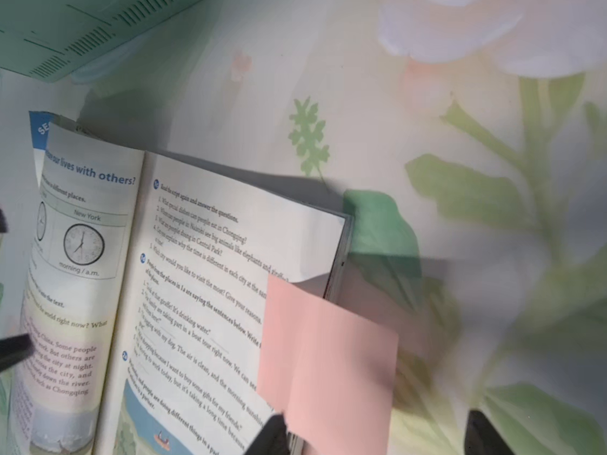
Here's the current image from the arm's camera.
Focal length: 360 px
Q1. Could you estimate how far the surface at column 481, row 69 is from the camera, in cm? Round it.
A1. Maybe 12 cm.

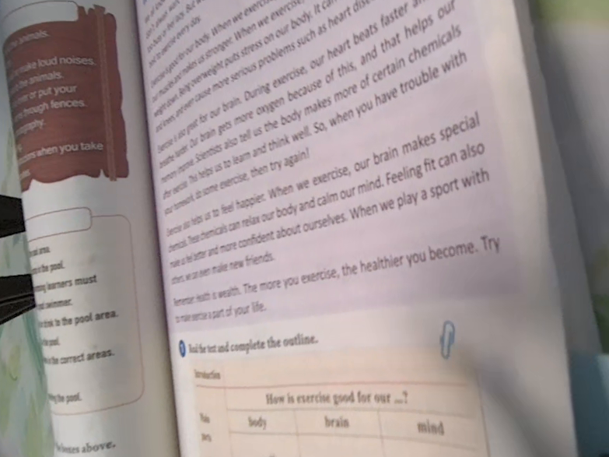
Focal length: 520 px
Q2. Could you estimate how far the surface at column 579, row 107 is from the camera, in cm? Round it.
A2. Maybe 10 cm.

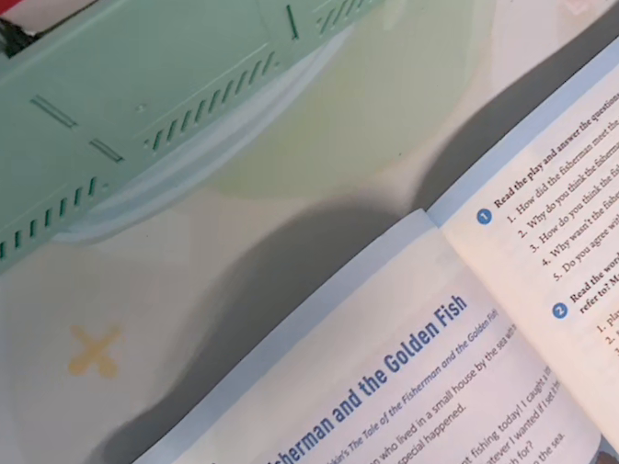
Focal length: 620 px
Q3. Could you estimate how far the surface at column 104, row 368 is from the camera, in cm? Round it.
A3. Maybe 27 cm.

